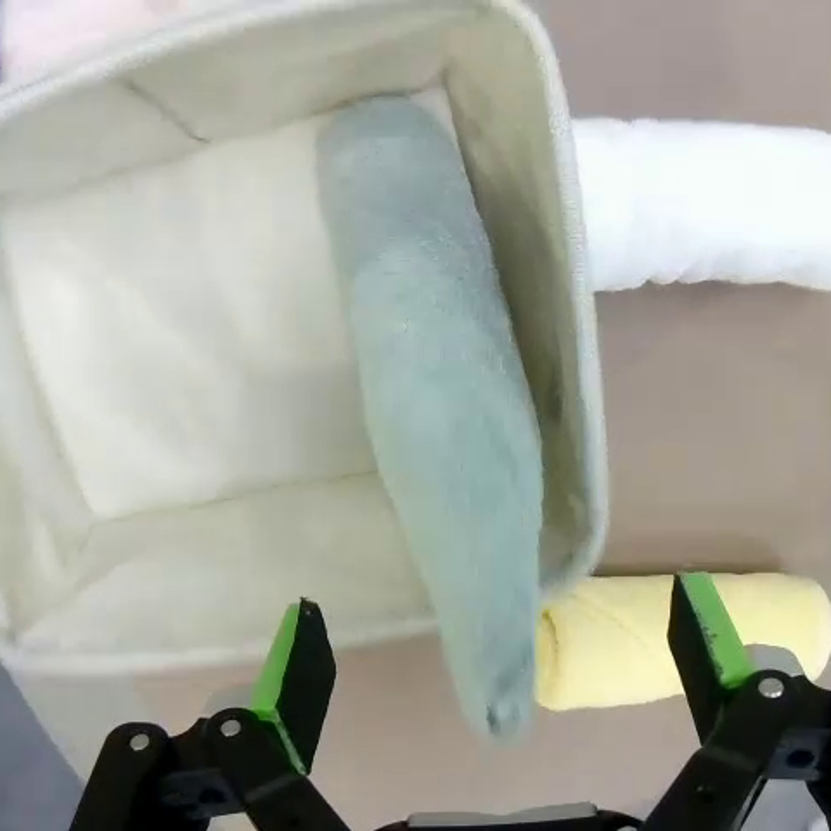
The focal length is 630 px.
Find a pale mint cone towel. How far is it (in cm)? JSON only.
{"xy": [438, 468], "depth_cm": 19.7}
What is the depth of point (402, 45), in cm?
20.1
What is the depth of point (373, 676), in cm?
41.0
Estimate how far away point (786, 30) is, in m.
0.282
